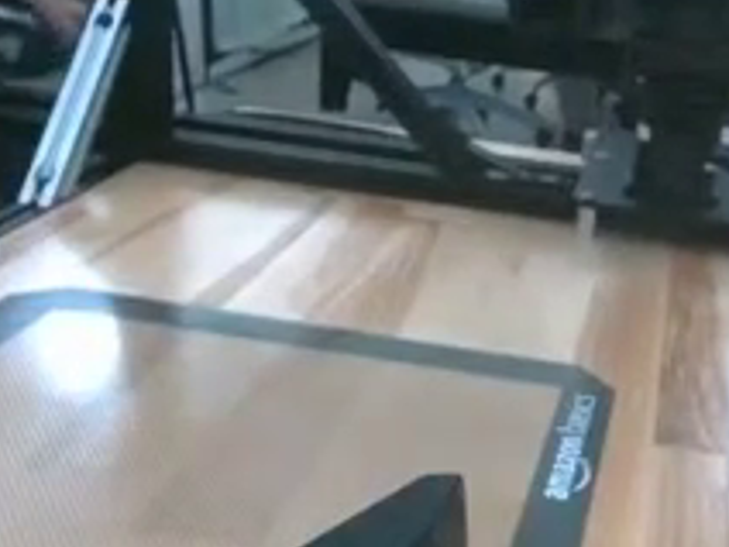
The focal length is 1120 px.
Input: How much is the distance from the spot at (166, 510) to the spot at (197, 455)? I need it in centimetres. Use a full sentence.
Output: Going straight from the spot at (166, 510) to the spot at (197, 455) covers 3.9 centimetres.
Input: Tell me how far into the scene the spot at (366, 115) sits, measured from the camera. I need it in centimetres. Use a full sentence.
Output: The camera sees the spot at (366, 115) at a depth of 90.6 centimetres.
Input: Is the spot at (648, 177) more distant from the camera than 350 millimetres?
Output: Yes
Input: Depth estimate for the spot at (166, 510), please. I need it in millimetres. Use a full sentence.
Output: From the viewpoint of this photo, the spot at (166, 510) is 421 millimetres away.
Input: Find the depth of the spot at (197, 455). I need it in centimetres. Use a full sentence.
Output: In camera coordinates, the spot at (197, 455) has a depth of 45.8 centimetres.
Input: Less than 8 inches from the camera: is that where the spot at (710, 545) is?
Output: No
